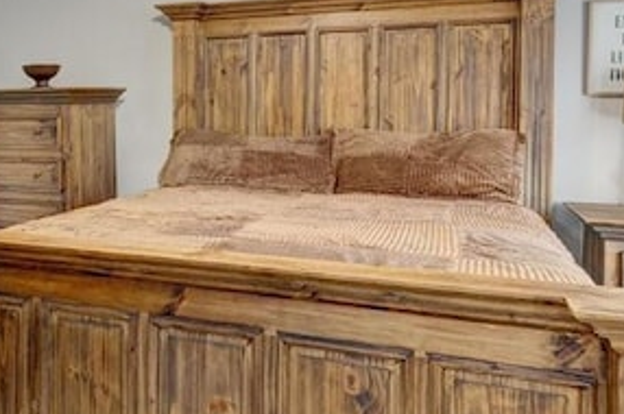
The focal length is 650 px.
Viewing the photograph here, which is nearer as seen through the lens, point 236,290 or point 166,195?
point 236,290

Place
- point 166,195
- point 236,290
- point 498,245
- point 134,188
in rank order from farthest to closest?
1. point 134,188
2. point 166,195
3. point 498,245
4. point 236,290

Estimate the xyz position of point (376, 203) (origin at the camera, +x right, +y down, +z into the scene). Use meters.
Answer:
(0.26, -0.03, 2.97)

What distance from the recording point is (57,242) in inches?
68.7

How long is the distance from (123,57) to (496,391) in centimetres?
326

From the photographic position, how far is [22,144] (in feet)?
11.7

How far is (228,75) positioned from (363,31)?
2.70ft

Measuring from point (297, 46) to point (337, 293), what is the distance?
239 cm

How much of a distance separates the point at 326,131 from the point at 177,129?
0.90m

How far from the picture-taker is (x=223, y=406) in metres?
1.71

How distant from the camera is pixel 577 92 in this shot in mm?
3595

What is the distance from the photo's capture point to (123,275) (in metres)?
1.70

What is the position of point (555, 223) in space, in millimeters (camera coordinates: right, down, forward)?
(1202, 57, 3710)

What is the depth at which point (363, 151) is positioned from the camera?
3.42 m

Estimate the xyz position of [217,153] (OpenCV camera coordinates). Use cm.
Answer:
(-52, -29, 349)

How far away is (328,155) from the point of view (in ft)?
11.4

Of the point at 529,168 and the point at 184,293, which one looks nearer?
the point at 184,293

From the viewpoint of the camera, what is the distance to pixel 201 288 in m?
1.68

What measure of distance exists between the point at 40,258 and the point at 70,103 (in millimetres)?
2027

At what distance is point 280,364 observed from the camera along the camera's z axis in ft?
5.46

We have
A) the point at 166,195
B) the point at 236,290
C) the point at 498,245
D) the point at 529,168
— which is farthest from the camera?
the point at 529,168

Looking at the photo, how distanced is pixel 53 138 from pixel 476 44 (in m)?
2.36

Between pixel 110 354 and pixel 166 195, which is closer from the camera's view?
pixel 110 354
